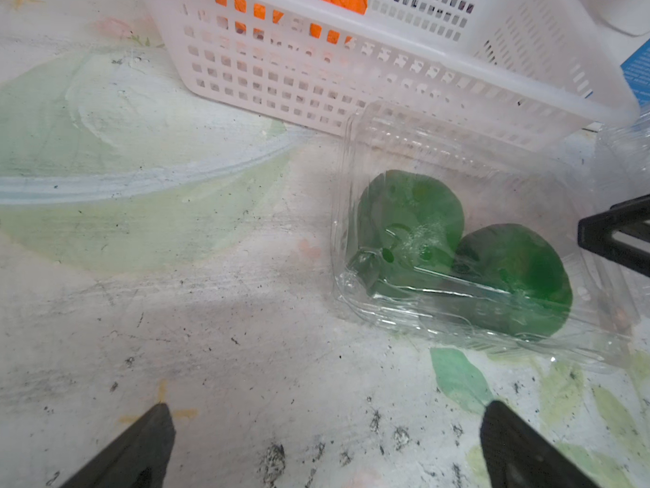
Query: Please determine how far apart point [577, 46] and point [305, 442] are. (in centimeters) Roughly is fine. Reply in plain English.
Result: Point [577, 46] and point [305, 442] sit about 33 cm from each other.
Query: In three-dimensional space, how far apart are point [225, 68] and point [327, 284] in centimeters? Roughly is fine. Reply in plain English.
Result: The distance of point [225, 68] from point [327, 284] is about 15 cm.
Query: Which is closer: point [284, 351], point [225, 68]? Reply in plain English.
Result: Of the two, point [284, 351] and point [225, 68], the one nearest the camera is point [284, 351].
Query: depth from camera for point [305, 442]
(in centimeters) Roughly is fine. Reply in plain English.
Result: The camera is separated from point [305, 442] by 16 cm.
